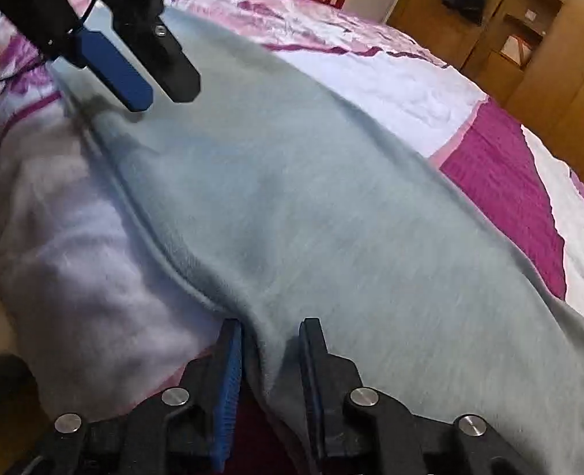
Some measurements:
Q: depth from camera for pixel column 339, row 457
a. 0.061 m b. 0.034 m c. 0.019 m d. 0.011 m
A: a
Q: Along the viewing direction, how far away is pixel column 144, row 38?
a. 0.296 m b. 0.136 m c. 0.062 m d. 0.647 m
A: b
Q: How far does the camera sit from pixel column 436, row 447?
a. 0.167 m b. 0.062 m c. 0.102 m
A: b
